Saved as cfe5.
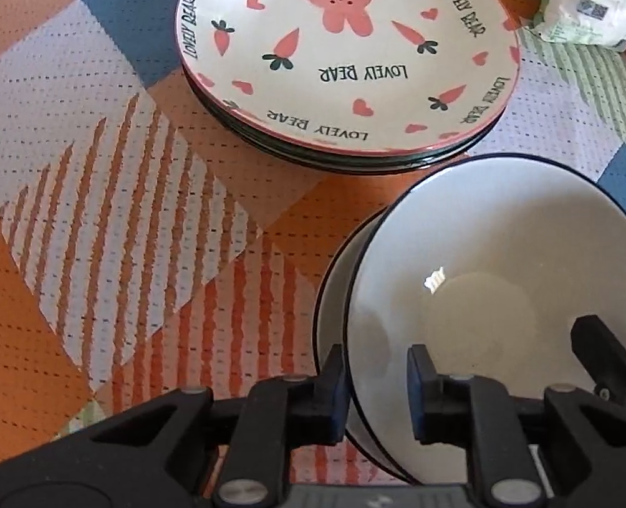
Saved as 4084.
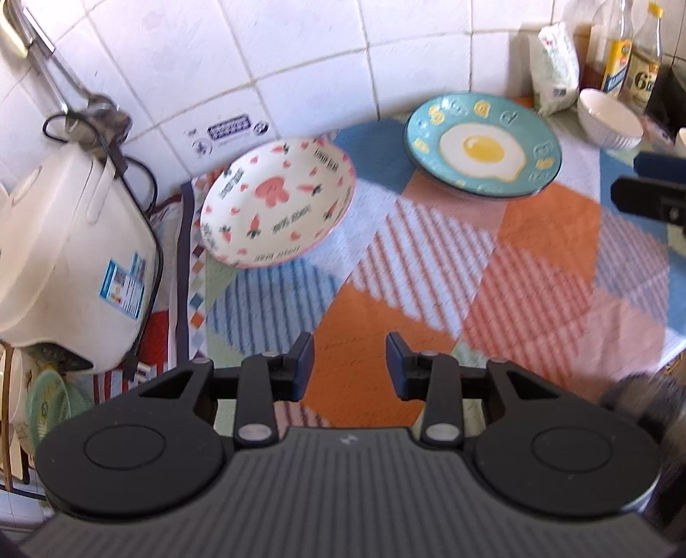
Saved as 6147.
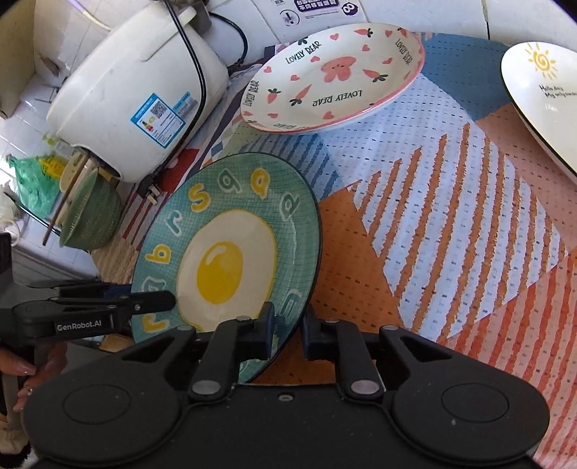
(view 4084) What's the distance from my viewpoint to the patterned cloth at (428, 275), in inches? Around 12.5 in
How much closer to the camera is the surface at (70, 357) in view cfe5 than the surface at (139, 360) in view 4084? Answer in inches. 4.1 in
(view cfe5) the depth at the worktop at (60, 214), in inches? Around 9.3 in
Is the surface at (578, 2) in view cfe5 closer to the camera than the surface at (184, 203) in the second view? Yes
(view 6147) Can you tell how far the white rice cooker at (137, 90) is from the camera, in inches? Around 9.8 in
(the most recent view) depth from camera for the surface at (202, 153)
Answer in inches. Around 12.7 in
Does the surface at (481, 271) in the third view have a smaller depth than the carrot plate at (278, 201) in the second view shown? Yes
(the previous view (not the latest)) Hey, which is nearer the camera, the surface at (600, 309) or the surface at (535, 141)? The surface at (600, 309)
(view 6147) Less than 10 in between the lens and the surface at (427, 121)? Yes
